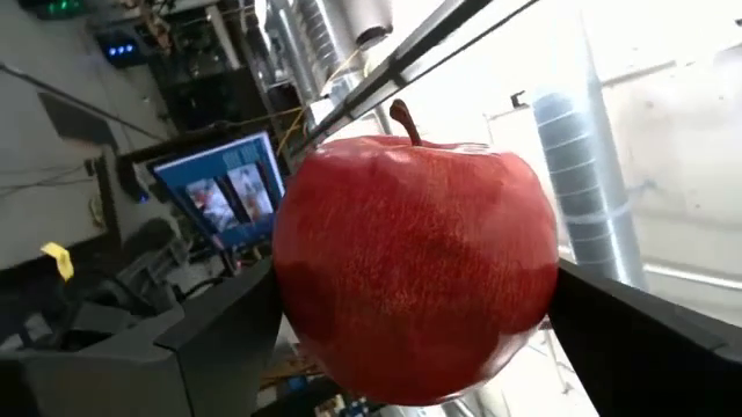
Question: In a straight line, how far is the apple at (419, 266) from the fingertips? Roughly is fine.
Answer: 3 cm

